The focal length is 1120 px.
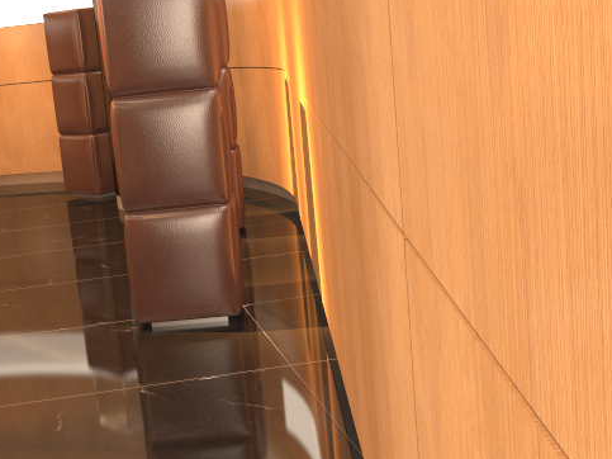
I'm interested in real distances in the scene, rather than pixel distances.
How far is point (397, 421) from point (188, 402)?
195 cm

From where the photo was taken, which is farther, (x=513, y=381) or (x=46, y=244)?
(x=46, y=244)

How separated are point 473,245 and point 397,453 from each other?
1025mm

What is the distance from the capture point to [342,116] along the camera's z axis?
2.64 m

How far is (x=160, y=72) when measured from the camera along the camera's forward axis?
4616 mm

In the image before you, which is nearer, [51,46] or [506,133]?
[506,133]

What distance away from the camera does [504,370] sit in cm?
101

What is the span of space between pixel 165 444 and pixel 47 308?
2.09 m

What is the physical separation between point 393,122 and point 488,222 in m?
0.66

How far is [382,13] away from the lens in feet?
5.54

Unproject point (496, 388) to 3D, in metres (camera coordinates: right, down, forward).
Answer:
(0.17, 0.15, 1.06)

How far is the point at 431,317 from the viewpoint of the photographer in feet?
4.75

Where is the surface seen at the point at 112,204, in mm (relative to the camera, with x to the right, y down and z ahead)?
(-1491, -192, 8564)

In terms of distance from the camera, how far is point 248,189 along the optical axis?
28.6ft

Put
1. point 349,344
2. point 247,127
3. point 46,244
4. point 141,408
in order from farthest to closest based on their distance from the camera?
point 247,127 → point 46,244 → point 141,408 → point 349,344

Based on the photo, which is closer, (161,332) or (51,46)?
(161,332)

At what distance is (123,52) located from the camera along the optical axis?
15.1 ft

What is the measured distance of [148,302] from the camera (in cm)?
479

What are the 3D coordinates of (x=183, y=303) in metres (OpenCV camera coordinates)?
(-0.53, 0.32, 4.79)

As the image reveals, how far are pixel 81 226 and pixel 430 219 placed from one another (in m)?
6.54

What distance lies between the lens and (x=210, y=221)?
4.74 meters

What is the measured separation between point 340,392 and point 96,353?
47.3 inches

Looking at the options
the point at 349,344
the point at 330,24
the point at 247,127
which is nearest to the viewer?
the point at 330,24
